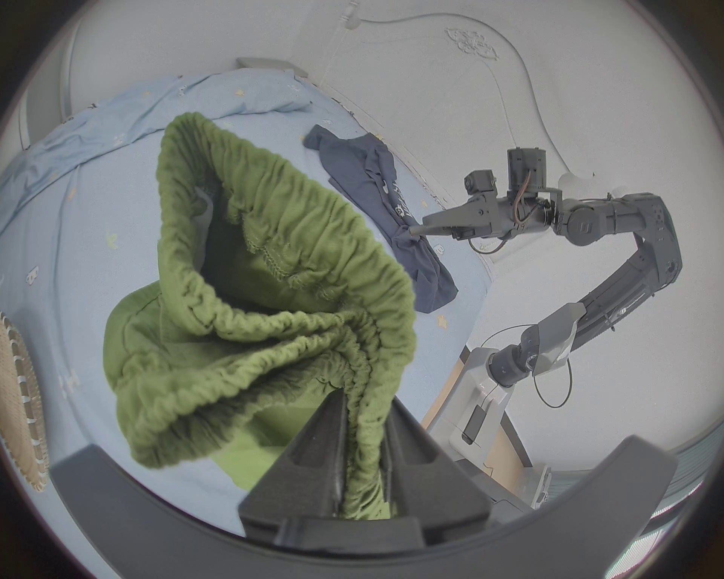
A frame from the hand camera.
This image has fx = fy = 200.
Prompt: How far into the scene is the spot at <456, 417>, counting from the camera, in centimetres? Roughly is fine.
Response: 33

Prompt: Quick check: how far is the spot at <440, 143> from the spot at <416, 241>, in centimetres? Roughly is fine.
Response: 49

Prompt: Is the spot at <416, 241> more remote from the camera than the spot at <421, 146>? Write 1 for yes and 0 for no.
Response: 0

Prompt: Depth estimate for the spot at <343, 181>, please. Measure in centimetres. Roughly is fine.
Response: 47

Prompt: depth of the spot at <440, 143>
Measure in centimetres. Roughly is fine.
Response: 60

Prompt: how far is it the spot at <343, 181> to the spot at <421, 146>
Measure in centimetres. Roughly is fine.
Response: 45

